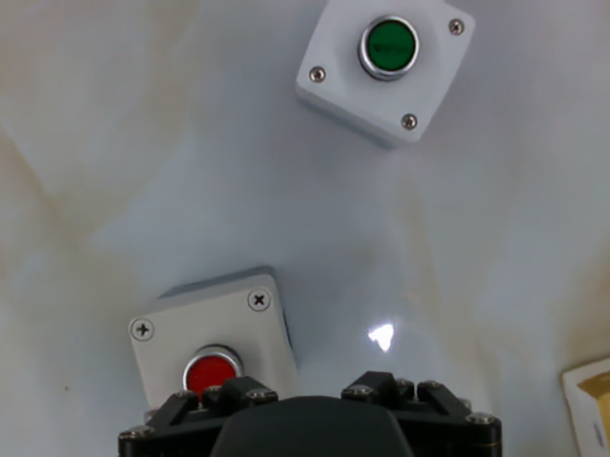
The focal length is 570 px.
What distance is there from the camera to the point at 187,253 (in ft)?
1.225

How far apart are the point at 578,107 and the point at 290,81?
0.614 feet

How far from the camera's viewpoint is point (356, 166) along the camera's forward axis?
1.219 ft

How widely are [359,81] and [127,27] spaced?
0.529 feet

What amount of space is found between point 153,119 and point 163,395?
0.563 ft

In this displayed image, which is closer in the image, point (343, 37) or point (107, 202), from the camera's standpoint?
point (343, 37)

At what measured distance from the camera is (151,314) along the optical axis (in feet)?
0.964

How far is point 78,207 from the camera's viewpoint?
37.0cm

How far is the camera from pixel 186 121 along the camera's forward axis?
0.367 meters

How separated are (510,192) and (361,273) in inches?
4.36

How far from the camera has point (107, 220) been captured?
371mm

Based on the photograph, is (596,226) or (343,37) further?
(596,226)

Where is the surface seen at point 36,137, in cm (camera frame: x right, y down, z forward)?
(-16.9, -5.7, 36.6)

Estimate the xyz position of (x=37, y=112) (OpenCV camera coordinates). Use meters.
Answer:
(-0.168, -0.073, 0.365)

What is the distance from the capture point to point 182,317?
0.294 metres

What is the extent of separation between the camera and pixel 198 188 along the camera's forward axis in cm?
37.1

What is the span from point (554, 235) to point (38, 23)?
1.165 feet

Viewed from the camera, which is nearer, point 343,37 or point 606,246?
point 343,37

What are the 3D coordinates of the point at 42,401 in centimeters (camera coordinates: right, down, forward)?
(-17.2, 11.4, 37.8)

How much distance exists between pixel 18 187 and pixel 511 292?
1.070 feet

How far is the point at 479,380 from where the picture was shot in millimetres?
384
